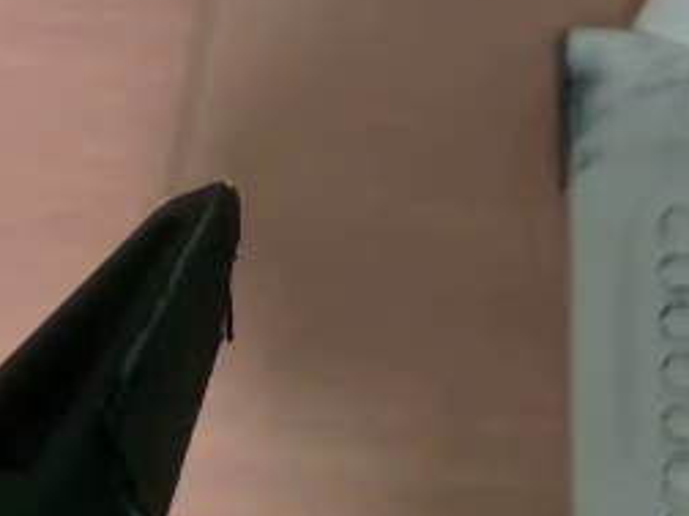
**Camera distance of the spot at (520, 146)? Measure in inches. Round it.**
7 inches

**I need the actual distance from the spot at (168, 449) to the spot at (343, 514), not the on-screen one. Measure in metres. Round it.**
0.08 metres

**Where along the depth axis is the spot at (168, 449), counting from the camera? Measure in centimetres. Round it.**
10 centimetres

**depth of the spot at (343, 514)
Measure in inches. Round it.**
7 inches

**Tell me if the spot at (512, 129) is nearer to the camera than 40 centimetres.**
yes

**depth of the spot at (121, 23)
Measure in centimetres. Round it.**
20 centimetres

